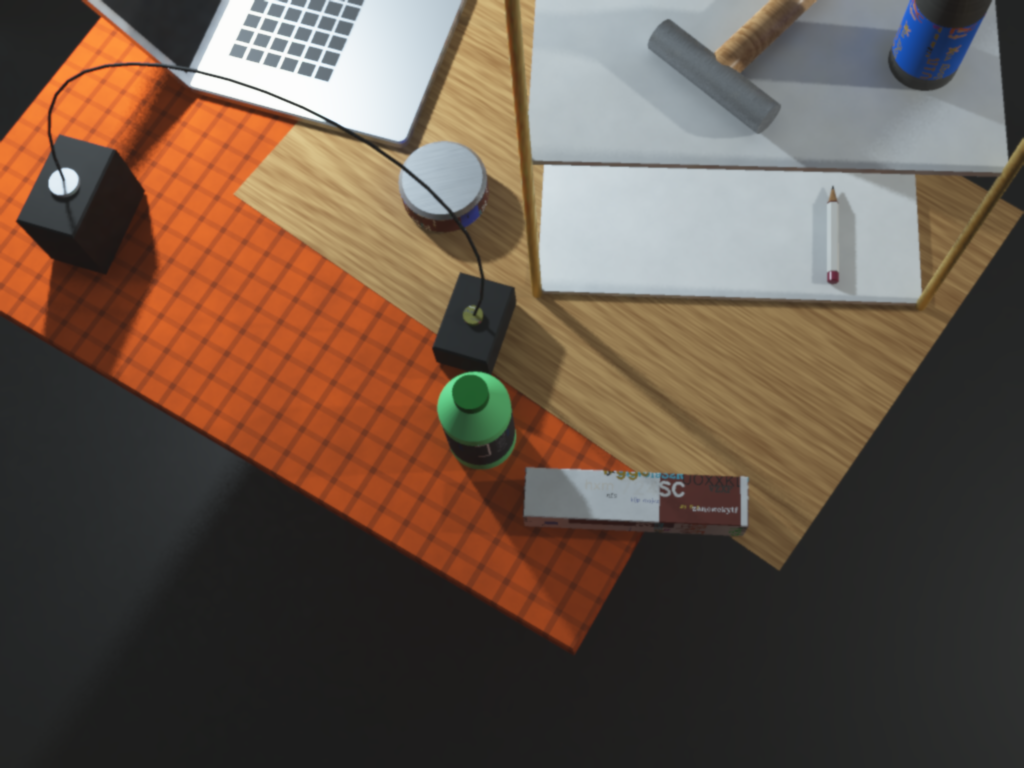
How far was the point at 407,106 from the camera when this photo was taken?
4.007 feet

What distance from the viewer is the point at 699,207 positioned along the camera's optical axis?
3.848ft

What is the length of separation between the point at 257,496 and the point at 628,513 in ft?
3.144

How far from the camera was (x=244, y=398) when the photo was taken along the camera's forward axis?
114.2 cm

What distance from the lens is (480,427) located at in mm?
1015

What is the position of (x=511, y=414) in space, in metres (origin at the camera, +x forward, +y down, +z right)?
(1.045, 0.026, 0.000)

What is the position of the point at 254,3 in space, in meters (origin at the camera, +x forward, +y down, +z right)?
(1.271, -0.396, -0.268)

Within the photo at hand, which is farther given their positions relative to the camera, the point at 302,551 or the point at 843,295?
the point at 302,551

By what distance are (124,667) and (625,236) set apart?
3.529 feet

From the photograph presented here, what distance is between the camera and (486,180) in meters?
1.167

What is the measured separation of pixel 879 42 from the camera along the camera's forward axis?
0.941 m

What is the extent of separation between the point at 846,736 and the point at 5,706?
1.208 meters

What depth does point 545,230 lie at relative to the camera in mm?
1174

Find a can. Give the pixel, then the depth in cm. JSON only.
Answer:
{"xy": [449, 181], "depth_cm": 116.5}

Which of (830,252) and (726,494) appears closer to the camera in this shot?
(726,494)

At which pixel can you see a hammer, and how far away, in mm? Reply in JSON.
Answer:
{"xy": [730, 60], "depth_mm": 914}

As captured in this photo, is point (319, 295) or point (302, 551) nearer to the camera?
point (319, 295)

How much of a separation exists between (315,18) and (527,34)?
0.720 feet

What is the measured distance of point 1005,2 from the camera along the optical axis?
2084 millimetres
